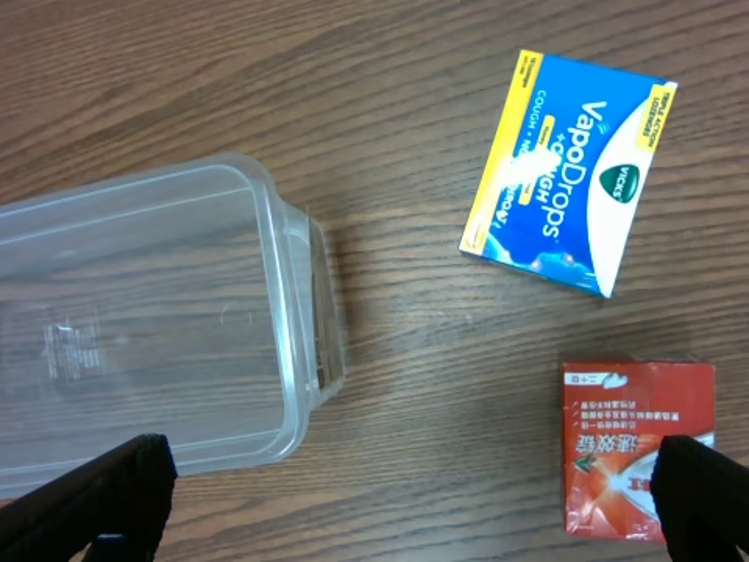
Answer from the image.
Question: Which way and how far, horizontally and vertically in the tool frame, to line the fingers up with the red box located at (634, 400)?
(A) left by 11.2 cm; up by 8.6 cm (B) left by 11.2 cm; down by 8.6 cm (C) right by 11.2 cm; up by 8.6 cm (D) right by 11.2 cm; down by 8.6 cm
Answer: (D) right by 11.2 cm; down by 8.6 cm

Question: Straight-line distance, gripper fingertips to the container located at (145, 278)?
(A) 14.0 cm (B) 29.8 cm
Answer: (B) 29.8 cm

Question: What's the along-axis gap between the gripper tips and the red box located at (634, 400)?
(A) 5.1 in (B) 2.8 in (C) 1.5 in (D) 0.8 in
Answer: (A) 5.1 in

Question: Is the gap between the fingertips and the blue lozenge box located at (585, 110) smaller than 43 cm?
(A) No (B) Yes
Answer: (B) Yes

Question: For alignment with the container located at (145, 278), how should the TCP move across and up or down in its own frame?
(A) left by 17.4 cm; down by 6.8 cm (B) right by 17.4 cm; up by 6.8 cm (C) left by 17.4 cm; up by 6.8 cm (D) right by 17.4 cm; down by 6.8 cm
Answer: (A) left by 17.4 cm; down by 6.8 cm

